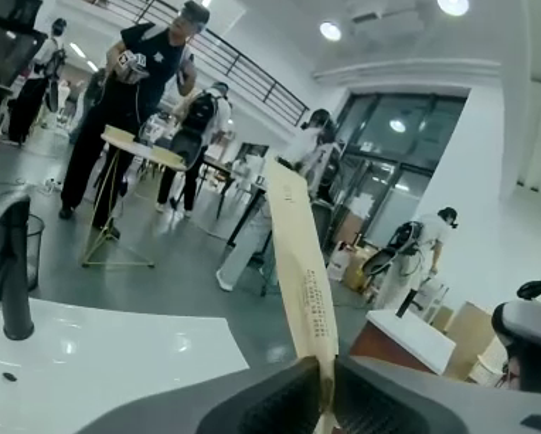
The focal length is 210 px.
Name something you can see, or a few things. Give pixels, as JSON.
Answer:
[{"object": "box", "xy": [303, 281]}]

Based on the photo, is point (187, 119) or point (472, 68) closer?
point (187, 119)

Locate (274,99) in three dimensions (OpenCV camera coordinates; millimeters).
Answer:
(-12, -3425, 6098)

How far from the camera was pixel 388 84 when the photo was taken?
449.9 cm

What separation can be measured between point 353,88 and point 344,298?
5.855 metres

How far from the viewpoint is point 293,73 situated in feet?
19.830

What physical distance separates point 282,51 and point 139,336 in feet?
24.112

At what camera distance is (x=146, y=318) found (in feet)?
1.214

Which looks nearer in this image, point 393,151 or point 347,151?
point 393,151

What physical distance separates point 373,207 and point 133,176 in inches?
175.74

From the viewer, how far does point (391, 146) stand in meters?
4.270

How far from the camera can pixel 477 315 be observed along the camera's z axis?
1.749 m

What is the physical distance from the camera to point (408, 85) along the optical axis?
409.8 centimetres

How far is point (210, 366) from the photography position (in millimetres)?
328

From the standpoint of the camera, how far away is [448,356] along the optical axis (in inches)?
25.49

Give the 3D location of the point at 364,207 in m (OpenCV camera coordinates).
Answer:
(1.968, -0.235, 4.249)

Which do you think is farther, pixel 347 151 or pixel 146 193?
pixel 347 151

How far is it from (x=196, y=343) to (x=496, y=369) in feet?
10.769
